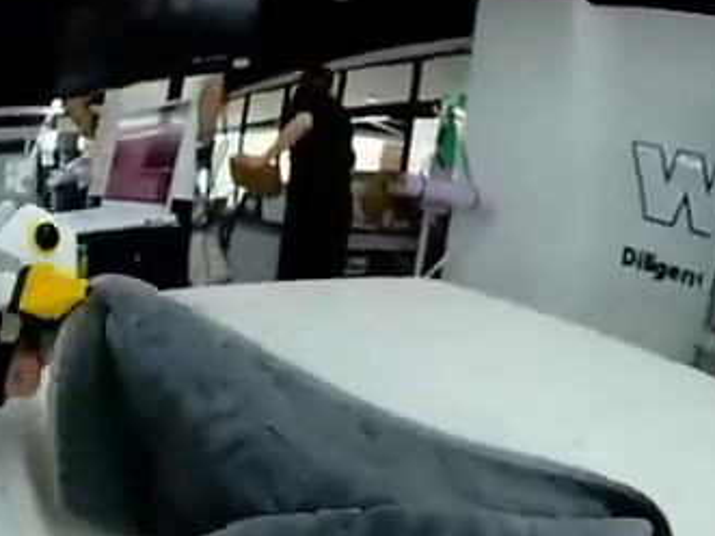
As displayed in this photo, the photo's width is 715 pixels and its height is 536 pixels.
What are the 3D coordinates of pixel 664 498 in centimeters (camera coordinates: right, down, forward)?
(27.1, 18.3, 29.5)

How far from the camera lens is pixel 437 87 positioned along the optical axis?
3.928 metres

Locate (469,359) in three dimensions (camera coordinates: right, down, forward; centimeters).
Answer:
(15.7, 12.4, 61.4)

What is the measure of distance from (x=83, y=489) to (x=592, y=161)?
2816 mm

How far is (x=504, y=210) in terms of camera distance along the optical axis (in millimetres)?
2781

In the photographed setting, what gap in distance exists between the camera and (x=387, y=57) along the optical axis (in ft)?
13.859

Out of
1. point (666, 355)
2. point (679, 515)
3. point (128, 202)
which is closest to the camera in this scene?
point (679, 515)

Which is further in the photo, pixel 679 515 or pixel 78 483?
pixel 679 515

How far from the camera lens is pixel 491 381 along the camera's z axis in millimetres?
535

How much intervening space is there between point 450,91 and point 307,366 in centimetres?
383.6

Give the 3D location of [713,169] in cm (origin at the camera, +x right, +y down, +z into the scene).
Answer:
(191.0, -66.7, 191.8)

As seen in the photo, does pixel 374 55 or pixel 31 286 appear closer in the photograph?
pixel 31 286

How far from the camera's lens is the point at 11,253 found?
25.7 centimetres

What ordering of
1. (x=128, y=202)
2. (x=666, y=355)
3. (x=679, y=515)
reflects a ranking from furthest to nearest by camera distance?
(x=666, y=355) → (x=128, y=202) → (x=679, y=515)

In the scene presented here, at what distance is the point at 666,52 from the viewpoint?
2046mm

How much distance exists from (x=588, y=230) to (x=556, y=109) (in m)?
0.773

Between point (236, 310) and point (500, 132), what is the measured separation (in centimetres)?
250.8

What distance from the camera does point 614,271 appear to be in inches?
93.37

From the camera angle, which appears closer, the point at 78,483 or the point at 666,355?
the point at 78,483

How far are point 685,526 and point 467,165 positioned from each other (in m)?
2.541

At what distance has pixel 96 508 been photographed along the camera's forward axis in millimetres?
202

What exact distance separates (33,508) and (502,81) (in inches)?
121.53

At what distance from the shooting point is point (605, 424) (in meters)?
0.442
